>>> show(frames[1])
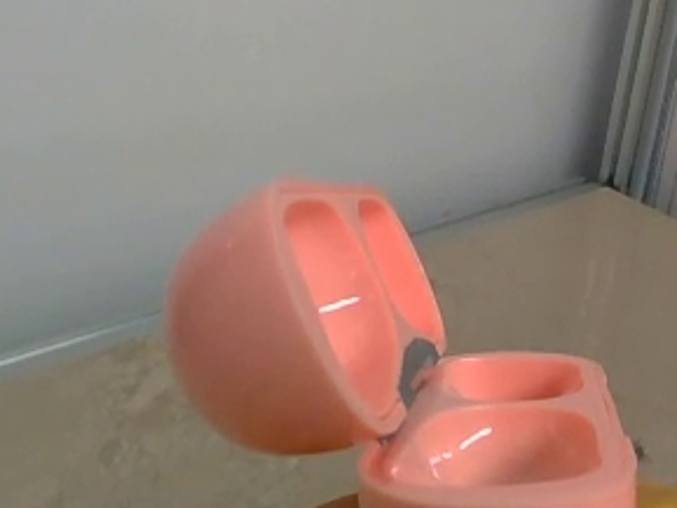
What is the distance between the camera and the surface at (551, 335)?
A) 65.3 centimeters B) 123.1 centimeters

A

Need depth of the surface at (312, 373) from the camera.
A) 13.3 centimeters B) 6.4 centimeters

B

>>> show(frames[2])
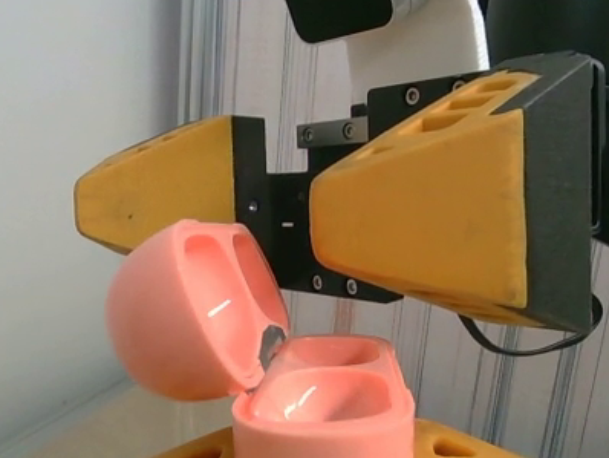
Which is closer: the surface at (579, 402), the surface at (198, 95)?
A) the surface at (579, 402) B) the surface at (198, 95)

A

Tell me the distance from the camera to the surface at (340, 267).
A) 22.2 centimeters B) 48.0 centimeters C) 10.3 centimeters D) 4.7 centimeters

C

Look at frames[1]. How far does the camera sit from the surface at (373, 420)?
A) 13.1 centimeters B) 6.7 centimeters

B

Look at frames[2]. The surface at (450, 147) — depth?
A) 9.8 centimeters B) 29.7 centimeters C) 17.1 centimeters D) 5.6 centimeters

A

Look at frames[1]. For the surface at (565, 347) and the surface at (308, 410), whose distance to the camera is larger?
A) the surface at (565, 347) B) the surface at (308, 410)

A

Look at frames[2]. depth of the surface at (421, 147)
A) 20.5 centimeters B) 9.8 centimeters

B

